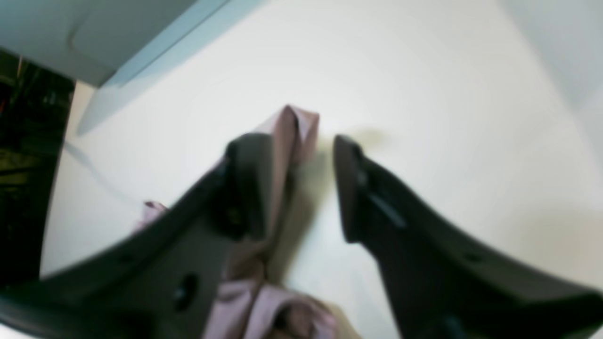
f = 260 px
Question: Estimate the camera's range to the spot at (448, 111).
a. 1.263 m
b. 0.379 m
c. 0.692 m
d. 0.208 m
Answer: d

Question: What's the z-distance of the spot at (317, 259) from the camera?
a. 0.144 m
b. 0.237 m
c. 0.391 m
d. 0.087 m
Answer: b

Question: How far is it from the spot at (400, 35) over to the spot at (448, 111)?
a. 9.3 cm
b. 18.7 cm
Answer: a

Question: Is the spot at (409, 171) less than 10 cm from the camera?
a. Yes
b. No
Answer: b

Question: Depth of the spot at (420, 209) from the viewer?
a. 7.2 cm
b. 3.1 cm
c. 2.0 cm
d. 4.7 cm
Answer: a

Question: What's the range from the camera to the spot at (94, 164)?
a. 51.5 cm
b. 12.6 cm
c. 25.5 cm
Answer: a

